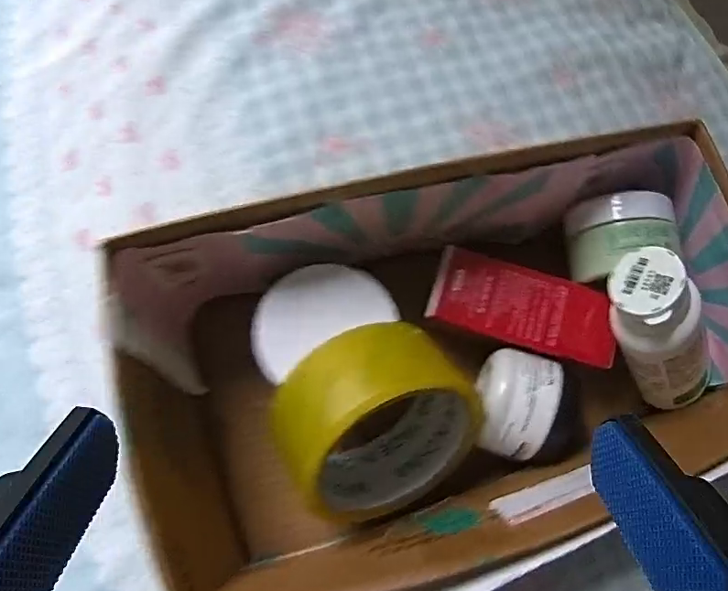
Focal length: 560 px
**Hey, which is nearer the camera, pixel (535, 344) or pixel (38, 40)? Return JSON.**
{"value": "pixel (535, 344)"}

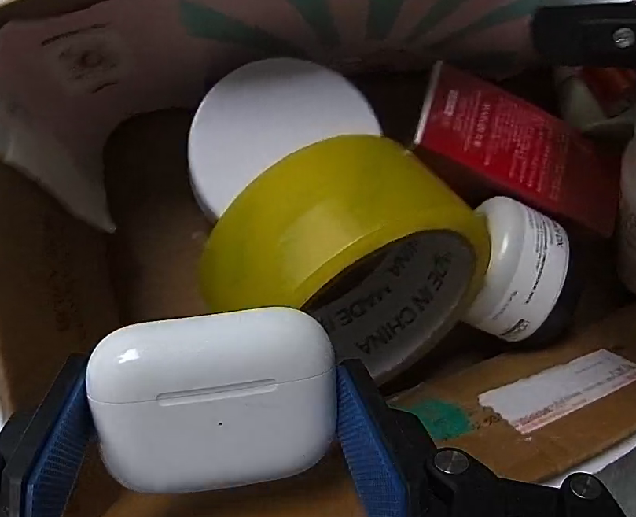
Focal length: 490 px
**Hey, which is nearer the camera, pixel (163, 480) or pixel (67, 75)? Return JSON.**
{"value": "pixel (163, 480)"}

